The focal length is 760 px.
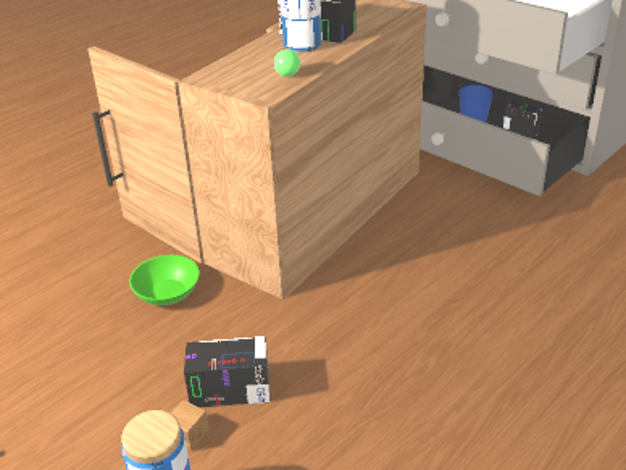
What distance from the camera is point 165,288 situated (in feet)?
4.525

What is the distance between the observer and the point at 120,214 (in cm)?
158.1

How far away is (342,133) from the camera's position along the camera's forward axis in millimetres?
1333

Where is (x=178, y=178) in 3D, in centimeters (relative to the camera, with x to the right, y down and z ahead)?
(-24.0, -10.1, 134.4)

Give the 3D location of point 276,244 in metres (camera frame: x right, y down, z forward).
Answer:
(-0.061, 0.016, 1.281)

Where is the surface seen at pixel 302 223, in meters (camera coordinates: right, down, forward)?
(-0.018, -0.020, 1.318)

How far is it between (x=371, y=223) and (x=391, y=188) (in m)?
0.102

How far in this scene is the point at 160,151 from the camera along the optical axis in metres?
1.341

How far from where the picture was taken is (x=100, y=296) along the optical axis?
137.3cm

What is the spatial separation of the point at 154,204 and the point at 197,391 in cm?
44.5

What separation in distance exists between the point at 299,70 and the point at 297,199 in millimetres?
214

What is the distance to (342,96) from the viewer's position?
129.1 centimetres

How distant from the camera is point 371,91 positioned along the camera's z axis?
4.501 feet

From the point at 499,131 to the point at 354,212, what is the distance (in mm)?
346

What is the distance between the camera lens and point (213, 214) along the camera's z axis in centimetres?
134.0

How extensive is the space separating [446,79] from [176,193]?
0.844m

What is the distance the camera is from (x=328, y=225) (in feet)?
4.590
